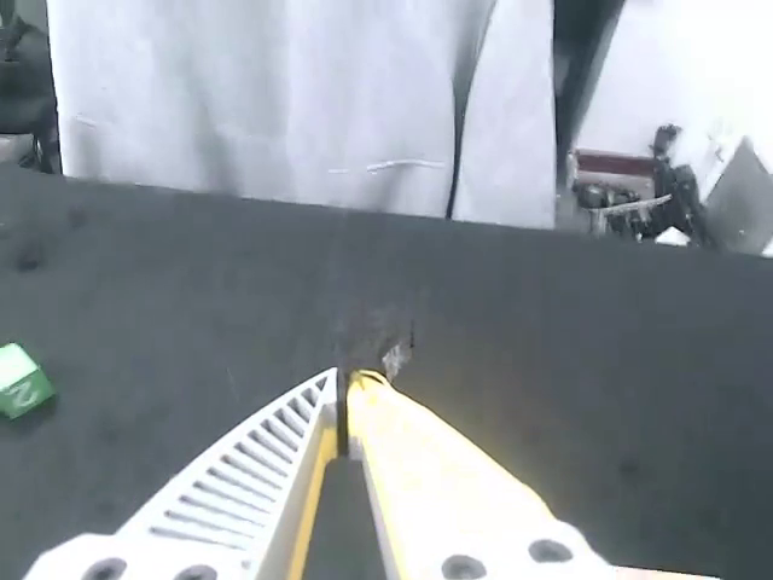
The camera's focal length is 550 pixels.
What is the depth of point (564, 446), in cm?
35.4
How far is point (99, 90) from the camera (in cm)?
65.8
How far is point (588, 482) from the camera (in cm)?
33.7
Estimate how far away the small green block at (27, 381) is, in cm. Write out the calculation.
Physical span: about 4.1 cm
Edge pixels: (27, 352), (27, 411)
Span in the image = 411 - 352 = 59 px
Distance from the camera = focal length * physical span / span in the image = 550 * 4.1 / 59 = 38.2 cm
